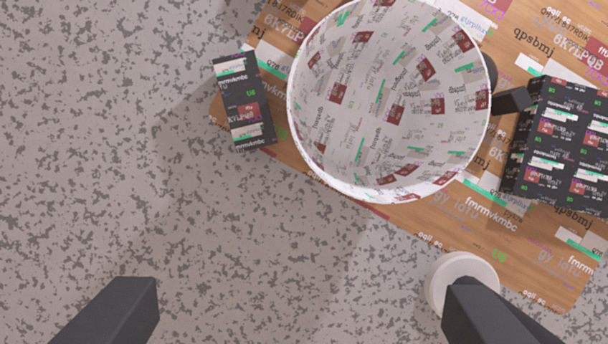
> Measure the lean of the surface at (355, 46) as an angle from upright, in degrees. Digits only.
15
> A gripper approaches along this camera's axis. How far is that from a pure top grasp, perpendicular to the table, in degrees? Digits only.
5
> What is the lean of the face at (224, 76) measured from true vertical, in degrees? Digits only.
90
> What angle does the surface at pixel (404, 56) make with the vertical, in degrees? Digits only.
13
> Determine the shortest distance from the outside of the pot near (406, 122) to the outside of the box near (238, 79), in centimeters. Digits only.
2
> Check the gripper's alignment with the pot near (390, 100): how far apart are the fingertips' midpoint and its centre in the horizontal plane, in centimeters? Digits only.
12
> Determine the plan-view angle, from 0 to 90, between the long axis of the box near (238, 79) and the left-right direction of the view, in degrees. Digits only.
76
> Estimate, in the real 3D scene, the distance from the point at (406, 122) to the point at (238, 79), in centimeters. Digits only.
21
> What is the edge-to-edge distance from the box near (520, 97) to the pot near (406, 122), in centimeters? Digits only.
8
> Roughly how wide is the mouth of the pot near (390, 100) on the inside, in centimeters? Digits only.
17
